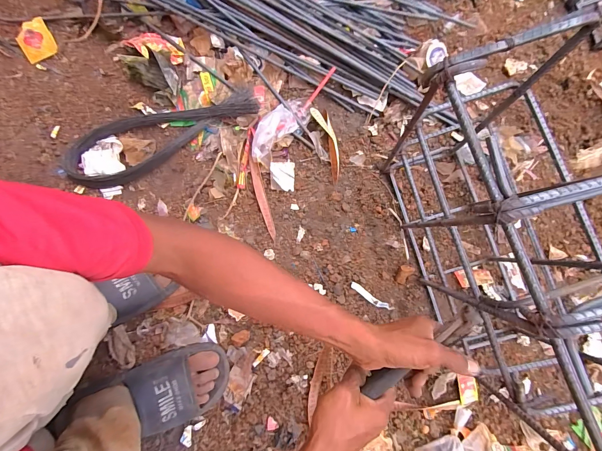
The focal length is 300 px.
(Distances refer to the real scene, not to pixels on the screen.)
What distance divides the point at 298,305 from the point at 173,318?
0.339m

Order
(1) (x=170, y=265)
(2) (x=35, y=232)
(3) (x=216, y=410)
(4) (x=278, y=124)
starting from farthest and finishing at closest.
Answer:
(4) (x=278, y=124) → (3) (x=216, y=410) → (1) (x=170, y=265) → (2) (x=35, y=232)

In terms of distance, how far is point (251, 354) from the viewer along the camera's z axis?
56.2 centimetres

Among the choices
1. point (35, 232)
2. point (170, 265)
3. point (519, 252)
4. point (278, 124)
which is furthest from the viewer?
point (278, 124)

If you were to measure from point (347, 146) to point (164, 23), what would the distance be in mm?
505

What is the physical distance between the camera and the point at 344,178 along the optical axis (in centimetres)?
65.3

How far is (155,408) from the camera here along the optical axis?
0.482 meters

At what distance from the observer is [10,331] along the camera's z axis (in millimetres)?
163

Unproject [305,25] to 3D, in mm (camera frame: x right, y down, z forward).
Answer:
(9, -447, 679)

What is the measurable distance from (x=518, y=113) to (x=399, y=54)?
0.977 ft

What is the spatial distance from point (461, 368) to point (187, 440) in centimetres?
47.2

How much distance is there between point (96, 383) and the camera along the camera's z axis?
0.534 m

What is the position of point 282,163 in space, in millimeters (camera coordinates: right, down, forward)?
(-38, -128, 630)

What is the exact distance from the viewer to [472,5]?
0.735 m

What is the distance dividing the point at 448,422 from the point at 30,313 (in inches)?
26.45

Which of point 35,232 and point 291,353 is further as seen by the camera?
point 291,353

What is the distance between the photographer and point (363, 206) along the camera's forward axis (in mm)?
640

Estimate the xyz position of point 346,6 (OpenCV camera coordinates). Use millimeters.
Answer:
(103, -496, 689)

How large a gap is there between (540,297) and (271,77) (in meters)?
0.647

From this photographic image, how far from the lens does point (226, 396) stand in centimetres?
54.3

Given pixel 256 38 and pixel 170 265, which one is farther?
pixel 256 38

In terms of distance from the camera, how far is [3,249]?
0.601 ft

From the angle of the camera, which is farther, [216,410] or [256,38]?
[256,38]
